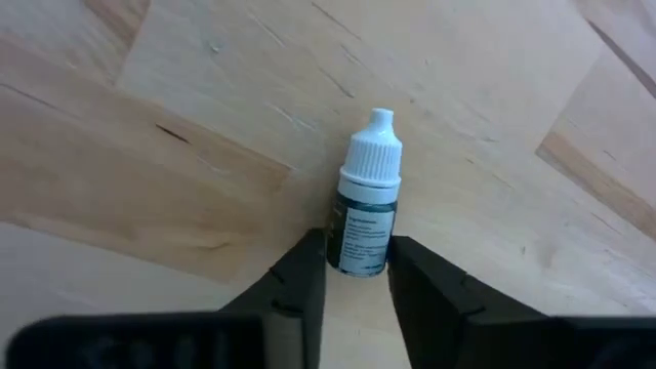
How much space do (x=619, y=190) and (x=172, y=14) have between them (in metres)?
0.176

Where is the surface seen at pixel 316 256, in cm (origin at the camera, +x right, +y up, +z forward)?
(-0.4, -1.7, 8.3)

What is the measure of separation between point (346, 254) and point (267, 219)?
1.01 inches

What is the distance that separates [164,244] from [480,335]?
81 millimetres

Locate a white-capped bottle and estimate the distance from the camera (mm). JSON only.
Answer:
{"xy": [365, 203], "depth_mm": 88}

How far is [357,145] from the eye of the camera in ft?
0.282

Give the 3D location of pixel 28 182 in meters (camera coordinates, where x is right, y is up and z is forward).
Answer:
(-0.072, 0.001, 0.078)

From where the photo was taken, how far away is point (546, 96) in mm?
112

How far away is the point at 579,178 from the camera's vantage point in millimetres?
130

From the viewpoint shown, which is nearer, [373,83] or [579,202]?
[373,83]

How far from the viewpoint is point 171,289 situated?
9.8 cm

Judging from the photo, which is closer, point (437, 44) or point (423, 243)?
point (437, 44)

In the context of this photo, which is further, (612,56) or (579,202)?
(579,202)

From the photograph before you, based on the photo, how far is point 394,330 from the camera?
13.0cm

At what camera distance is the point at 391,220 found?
0.093 m

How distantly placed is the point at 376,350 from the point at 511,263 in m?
0.066

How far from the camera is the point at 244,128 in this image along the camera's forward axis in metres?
0.088

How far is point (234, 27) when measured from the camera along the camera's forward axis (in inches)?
3.11
